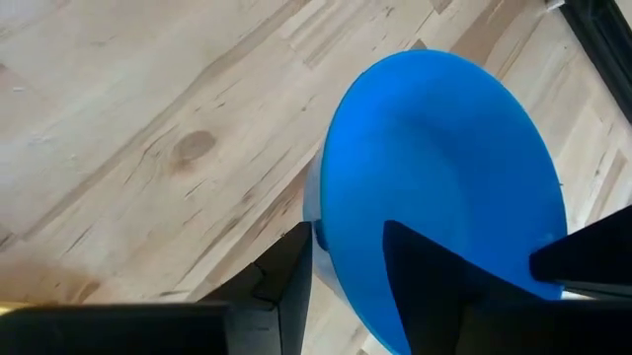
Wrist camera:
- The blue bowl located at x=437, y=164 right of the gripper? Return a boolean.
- true
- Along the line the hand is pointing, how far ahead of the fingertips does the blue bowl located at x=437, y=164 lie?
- 5.5 centimetres more.
